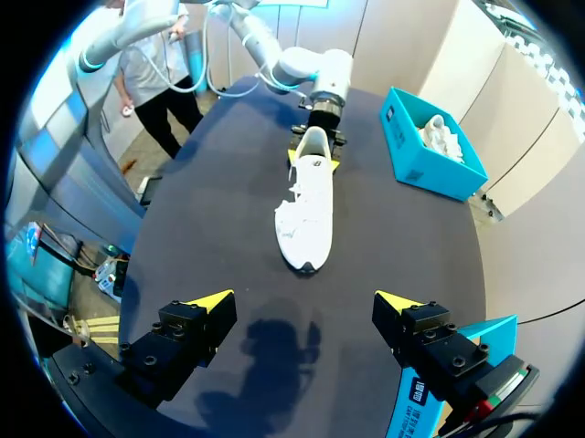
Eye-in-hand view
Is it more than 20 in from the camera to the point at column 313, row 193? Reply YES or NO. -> NO
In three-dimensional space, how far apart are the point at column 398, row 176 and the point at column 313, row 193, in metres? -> Straight line: 0.296 m.
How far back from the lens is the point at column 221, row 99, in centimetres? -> It's roughly 59.9 cm from the lens.
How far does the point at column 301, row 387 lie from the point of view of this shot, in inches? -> It's about 10.2 in away.
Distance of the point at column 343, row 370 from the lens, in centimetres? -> The depth is 27.9 cm.
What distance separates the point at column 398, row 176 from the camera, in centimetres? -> Approximately 48.2 cm.
